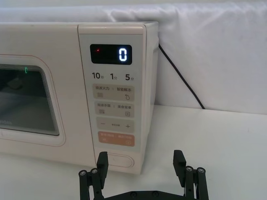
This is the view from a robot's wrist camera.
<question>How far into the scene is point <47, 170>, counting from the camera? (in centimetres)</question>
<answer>31.1 cm</answer>
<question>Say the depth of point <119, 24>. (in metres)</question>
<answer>0.191 m</answer>
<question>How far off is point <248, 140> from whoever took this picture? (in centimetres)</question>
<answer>39.3 cm</answer>
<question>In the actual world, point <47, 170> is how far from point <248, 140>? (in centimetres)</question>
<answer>45.1 cm</answer>
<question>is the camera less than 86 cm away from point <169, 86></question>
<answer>Yes</answer>
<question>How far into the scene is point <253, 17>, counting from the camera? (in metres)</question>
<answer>0.393 m</answer>
